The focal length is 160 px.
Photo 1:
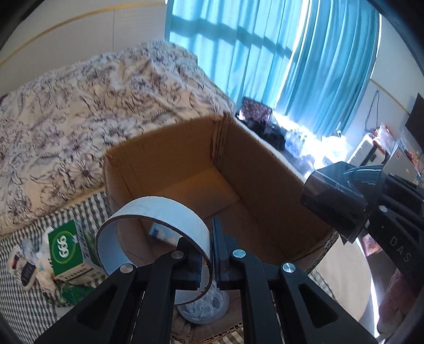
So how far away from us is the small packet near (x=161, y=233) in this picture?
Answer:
10.5in.
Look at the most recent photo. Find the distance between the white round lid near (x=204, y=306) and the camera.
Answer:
6.4in.
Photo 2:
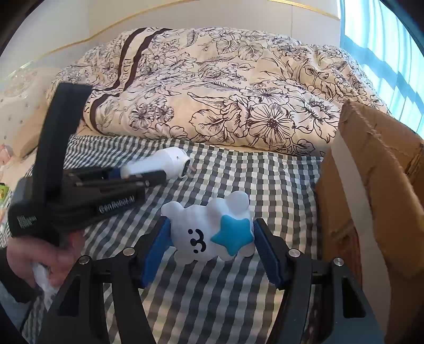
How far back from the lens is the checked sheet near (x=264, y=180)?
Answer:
9.7in.
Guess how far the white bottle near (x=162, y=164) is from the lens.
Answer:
7.9in.
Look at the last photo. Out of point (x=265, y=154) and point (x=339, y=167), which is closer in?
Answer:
Point (x=339, y=167).
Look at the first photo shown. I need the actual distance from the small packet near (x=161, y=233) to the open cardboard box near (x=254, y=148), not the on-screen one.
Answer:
8.3in.
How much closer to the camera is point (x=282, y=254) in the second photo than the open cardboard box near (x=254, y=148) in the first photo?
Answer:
7.1in.
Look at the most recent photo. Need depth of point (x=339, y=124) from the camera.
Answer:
5.5in.
